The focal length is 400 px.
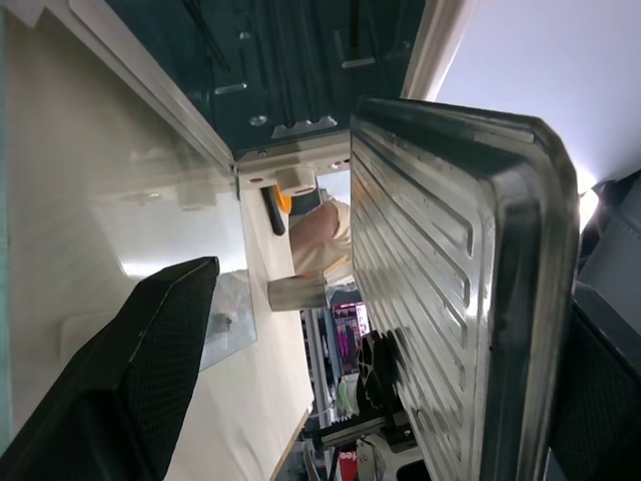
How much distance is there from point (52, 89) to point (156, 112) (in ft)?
0.27

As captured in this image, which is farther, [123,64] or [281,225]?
[281,225]

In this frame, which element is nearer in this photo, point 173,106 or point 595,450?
point 595,450

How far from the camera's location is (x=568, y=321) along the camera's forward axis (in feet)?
0.21

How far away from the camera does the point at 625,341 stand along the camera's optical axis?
62mm

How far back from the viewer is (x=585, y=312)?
6.8 centimetres

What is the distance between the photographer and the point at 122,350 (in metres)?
0.06

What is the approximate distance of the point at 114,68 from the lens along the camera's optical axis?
0.17 meters

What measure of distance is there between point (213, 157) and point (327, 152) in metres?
0.10

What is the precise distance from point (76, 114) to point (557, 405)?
18.7 centimetres

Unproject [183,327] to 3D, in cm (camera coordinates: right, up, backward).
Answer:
(-2.7, -1.7, -7.7)

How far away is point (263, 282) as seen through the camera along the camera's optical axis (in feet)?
1.85

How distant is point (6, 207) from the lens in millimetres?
123

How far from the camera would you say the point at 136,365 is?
0.196ft

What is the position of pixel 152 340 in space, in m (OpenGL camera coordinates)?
(-0.028, -0.016, -0.065)

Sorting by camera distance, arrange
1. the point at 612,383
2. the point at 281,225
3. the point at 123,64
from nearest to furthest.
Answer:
1. the point at 612,383
2. the point at 123,64
3. the point at 281,225

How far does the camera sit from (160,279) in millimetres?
78

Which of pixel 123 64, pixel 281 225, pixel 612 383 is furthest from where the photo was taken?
pixel 281 225

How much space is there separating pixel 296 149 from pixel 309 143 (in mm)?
13

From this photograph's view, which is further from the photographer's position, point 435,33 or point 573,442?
point 435,33

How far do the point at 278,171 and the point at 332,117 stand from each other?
7.0 centimetres

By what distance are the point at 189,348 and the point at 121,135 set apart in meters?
0.15

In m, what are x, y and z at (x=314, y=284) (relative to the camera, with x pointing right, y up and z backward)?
(-0.009, -0.067, -0.636)
